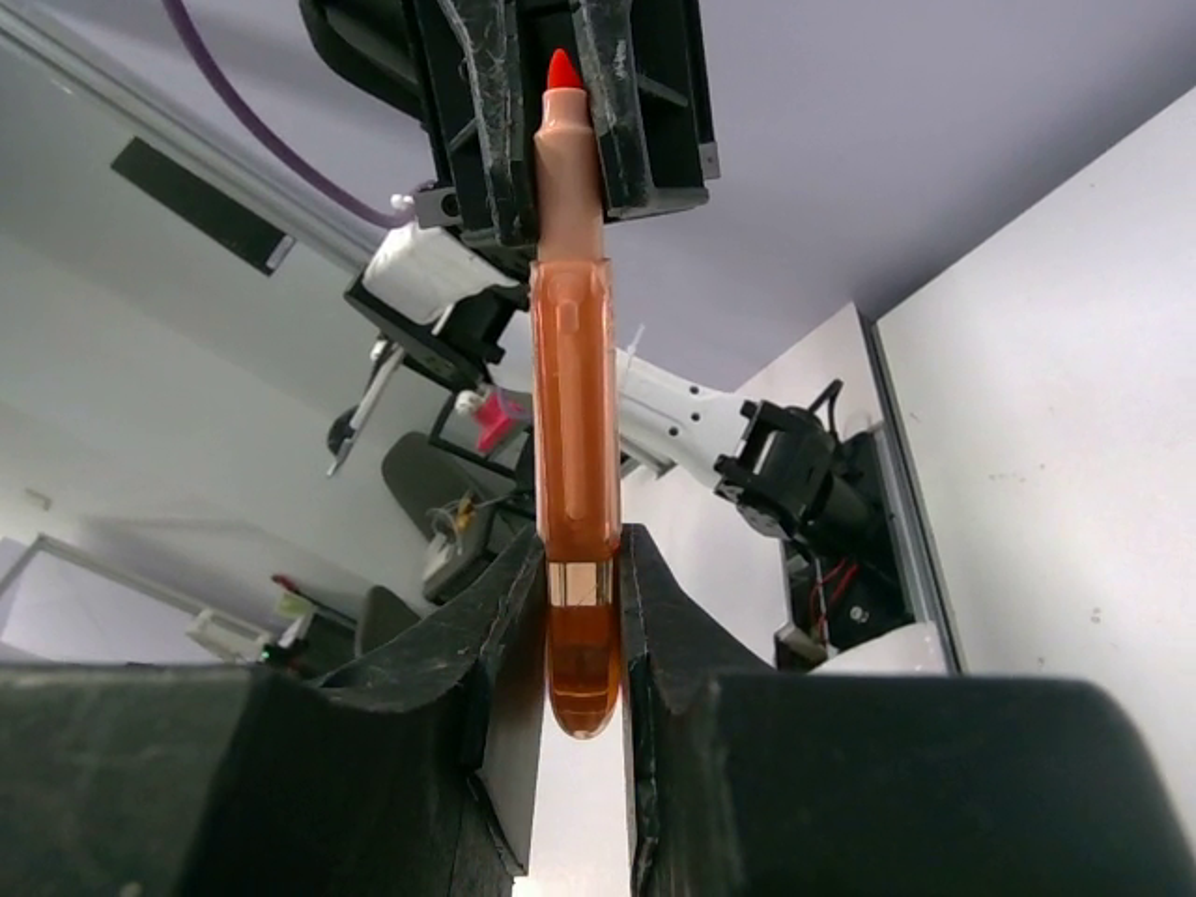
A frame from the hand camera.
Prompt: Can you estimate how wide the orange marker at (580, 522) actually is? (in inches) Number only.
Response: 0.5

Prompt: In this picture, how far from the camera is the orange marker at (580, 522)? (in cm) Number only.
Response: 11.7

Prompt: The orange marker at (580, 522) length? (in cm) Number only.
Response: 11.2

